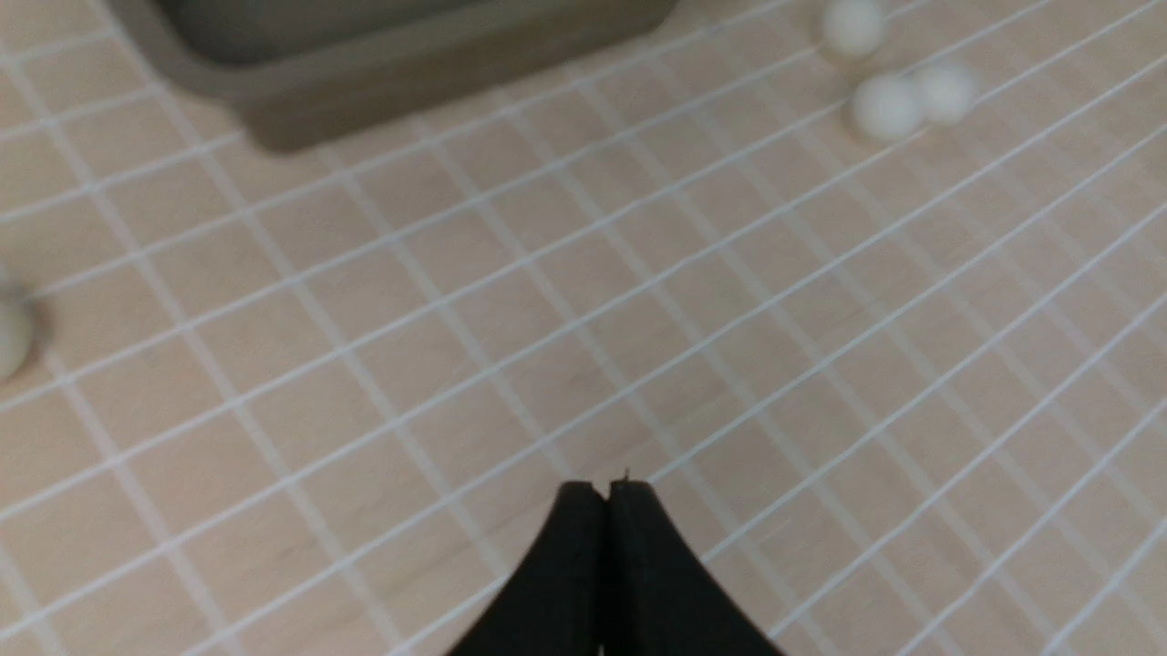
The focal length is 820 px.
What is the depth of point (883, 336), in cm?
41.1
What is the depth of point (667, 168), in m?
0.429
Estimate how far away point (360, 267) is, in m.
0.367
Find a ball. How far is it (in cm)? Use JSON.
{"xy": [852, 35], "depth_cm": 48.5}
